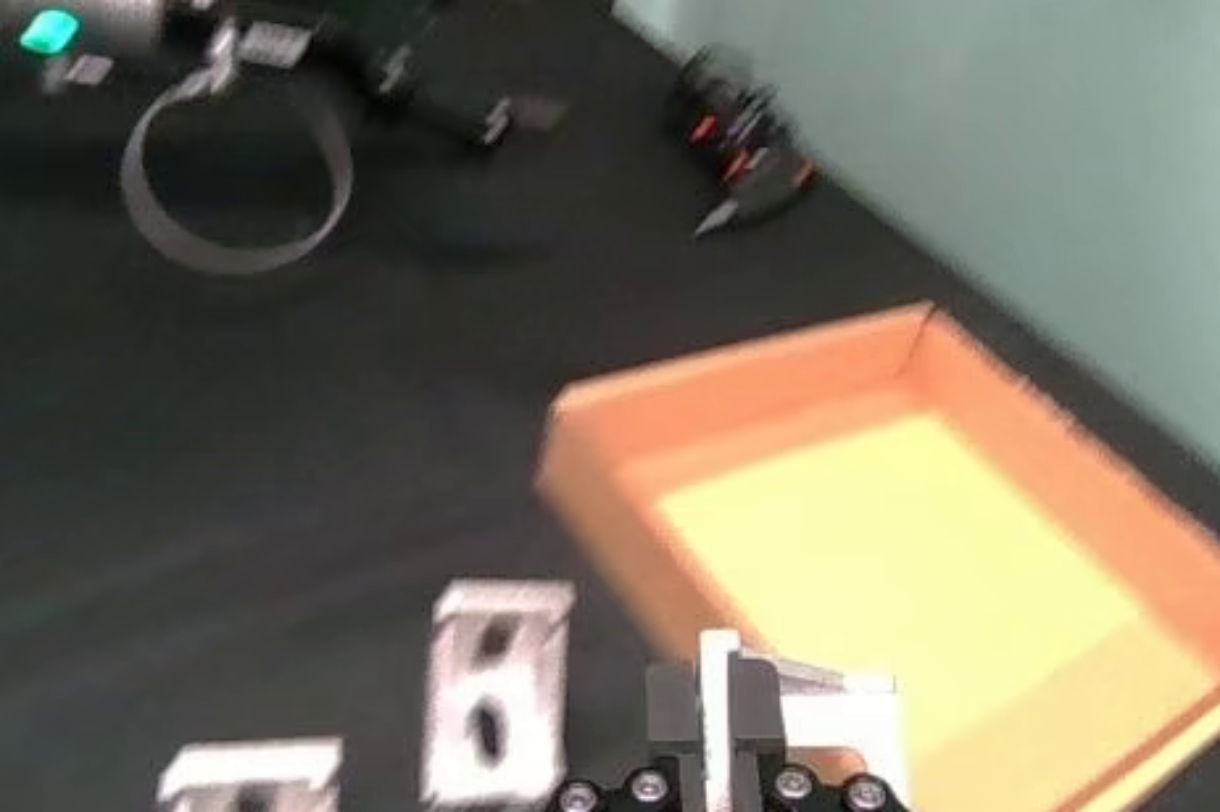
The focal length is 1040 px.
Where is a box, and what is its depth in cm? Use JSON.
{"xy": [857, 494], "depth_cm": 42.1}
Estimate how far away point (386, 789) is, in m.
0.275
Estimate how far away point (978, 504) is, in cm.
43.4
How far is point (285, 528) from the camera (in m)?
0.338
